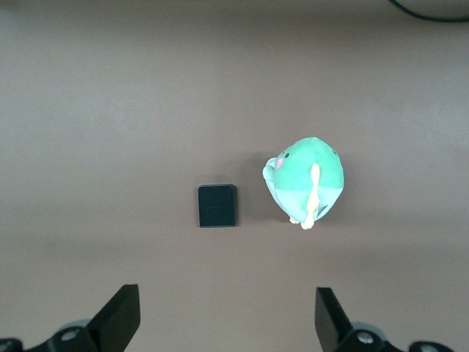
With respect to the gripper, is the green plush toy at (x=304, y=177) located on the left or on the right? right
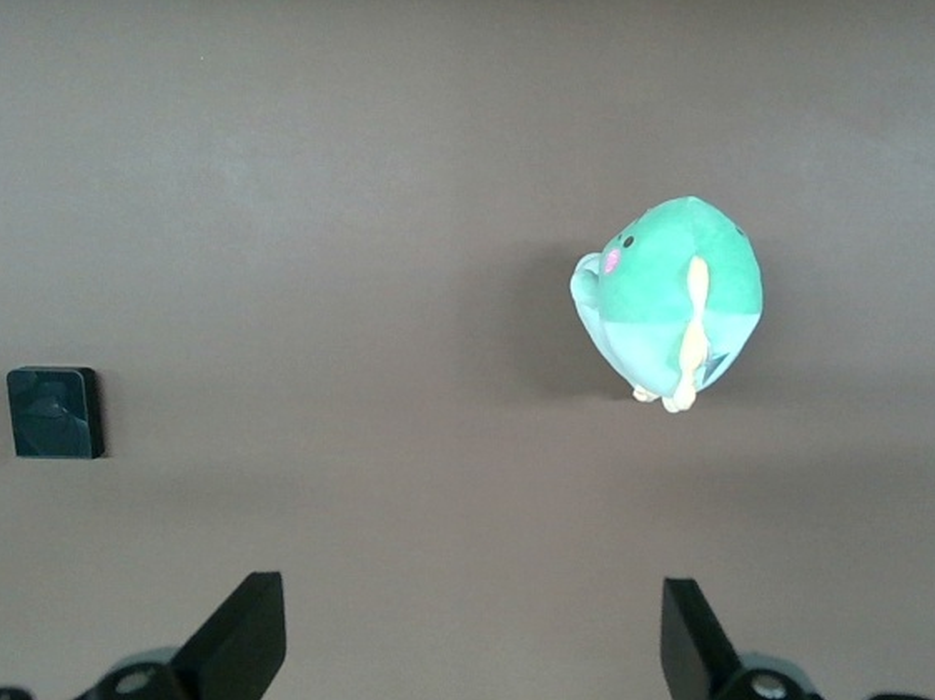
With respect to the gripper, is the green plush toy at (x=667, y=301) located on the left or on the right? right
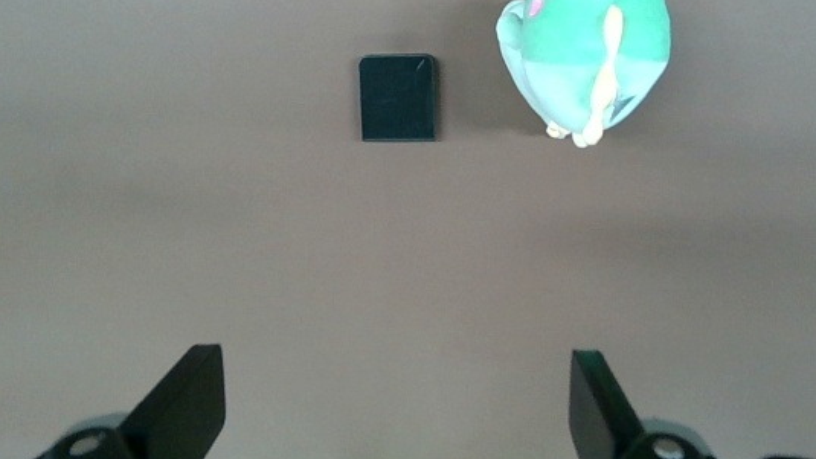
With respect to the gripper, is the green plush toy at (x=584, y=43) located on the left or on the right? right
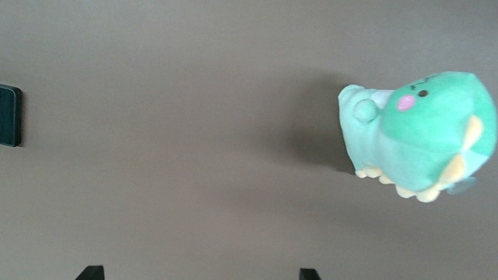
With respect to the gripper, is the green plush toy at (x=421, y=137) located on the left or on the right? right
